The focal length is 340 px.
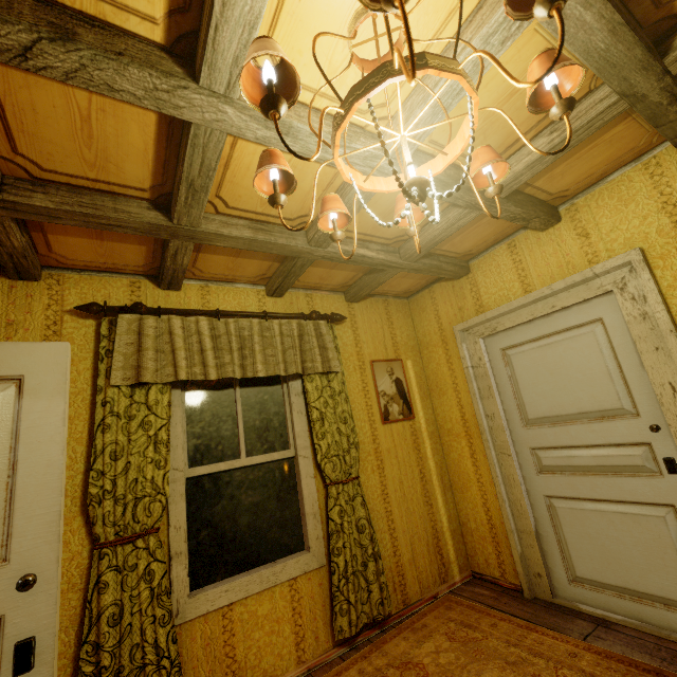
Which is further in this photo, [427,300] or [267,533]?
[427,300]

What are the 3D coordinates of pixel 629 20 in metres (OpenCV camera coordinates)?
(1.07, -1.17, 1.24)

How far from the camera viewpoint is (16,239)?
1.82 m

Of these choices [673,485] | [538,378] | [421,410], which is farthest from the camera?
[421,410]

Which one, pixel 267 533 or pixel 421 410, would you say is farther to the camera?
pixel 421 410

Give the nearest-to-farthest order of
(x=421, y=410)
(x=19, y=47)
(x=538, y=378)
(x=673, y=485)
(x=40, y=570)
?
(x=19, y=47)
(x=40, y=570)
(x=673, y=485)
(x=538, y=378)
(x=421, y=410)

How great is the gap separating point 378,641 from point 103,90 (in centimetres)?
356

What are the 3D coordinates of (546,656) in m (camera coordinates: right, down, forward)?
(1.29, 1.97, 2.09)

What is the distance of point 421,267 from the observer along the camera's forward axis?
2.97 m

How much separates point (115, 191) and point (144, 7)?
36.5 inches

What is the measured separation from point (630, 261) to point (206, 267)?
2.95 m

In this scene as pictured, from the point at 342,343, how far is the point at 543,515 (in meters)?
2.22

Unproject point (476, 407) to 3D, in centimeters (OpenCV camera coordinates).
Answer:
(129, 65, 316)

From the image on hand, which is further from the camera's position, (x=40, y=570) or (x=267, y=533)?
(x=267, y=533)

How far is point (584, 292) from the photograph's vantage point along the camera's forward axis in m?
2.46

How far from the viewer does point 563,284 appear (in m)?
2.53

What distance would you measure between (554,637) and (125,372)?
3320 millimetres

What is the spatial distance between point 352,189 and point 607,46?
1.16 metres

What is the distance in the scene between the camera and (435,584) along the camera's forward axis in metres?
3.03

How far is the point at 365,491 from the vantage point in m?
2.96

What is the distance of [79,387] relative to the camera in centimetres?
217

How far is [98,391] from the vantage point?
2.13 meters

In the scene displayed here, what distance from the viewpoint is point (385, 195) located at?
2.14 meters
